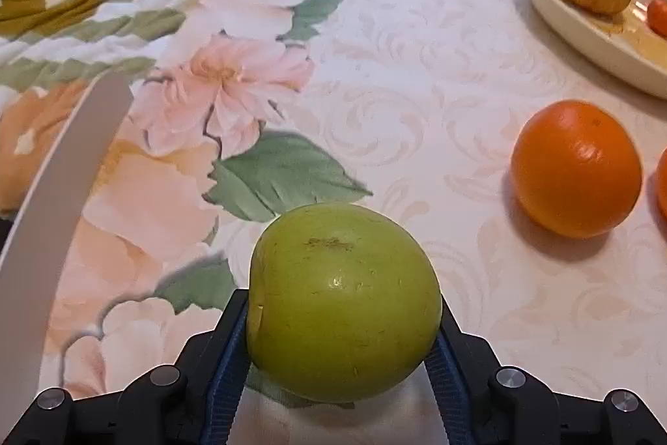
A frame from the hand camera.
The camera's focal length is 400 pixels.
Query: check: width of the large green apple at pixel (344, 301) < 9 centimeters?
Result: yes
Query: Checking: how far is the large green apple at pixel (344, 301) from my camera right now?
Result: The range from the camera to the large green apple at pixel (344, 301) is 8.2 centimeters.
